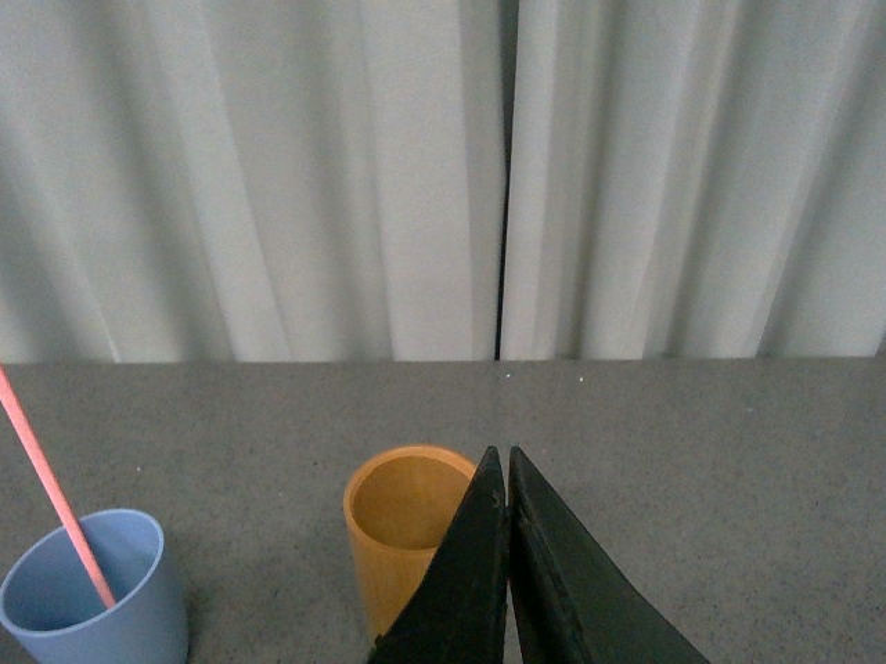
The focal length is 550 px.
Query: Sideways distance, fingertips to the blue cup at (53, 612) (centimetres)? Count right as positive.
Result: -23.2
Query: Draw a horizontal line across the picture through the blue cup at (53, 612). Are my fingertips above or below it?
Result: above
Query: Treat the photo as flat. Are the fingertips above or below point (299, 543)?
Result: above
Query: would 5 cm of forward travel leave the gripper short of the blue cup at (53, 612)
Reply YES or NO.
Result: YES
